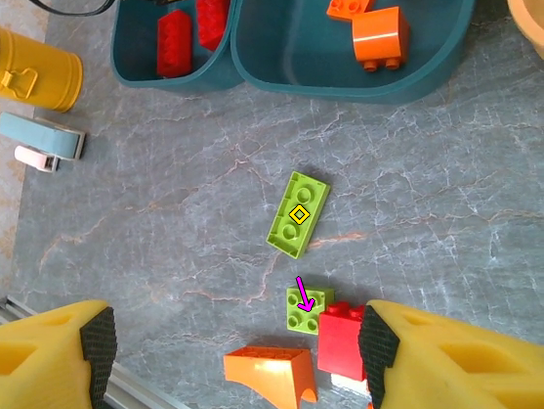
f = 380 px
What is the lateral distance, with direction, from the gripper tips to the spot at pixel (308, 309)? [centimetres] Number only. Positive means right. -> 5.4
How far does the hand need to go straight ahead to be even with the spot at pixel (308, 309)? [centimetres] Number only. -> 14.2
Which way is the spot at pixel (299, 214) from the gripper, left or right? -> right
